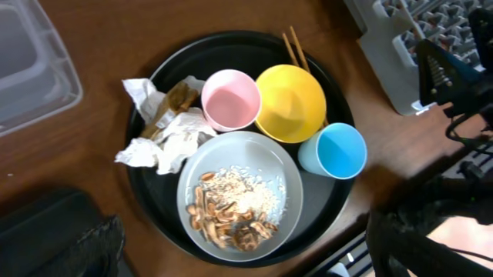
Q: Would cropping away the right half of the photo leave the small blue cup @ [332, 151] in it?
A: No
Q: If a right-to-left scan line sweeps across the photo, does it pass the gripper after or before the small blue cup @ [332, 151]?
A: After
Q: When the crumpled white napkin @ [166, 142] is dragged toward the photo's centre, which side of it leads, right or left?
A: Right
